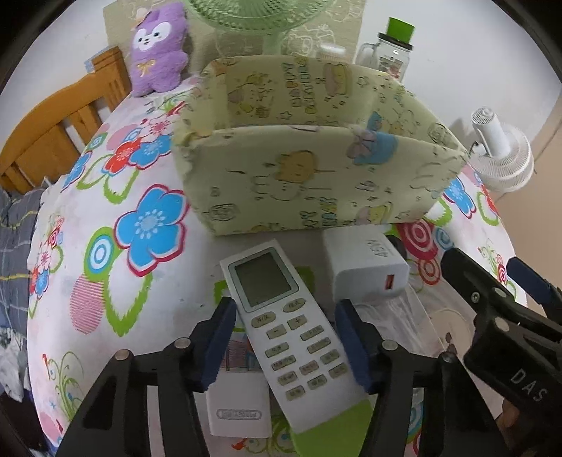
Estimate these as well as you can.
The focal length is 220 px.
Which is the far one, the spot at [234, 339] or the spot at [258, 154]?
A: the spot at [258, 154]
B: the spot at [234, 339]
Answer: B
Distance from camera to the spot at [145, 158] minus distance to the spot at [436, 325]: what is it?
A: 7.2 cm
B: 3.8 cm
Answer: A
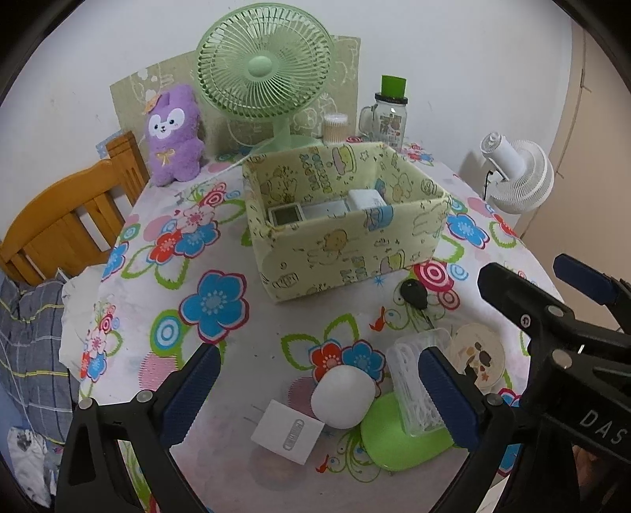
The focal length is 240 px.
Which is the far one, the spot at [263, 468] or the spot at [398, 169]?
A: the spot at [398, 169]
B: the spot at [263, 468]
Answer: A
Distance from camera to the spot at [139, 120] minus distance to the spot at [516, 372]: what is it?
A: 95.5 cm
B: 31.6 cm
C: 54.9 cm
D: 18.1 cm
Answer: D
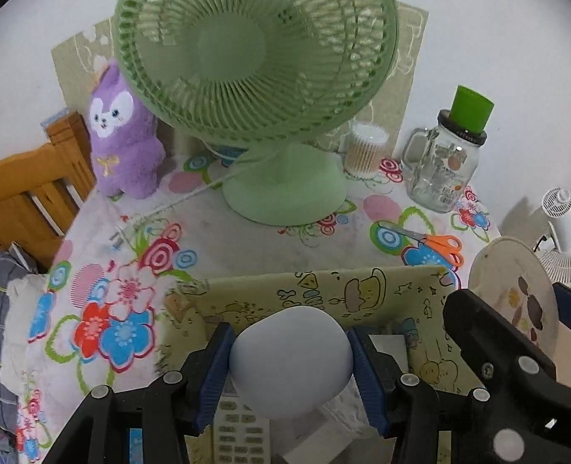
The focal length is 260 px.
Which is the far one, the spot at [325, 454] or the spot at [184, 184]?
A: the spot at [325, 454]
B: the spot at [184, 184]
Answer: B
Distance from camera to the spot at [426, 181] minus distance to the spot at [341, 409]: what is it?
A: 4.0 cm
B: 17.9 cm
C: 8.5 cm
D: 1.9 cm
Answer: B
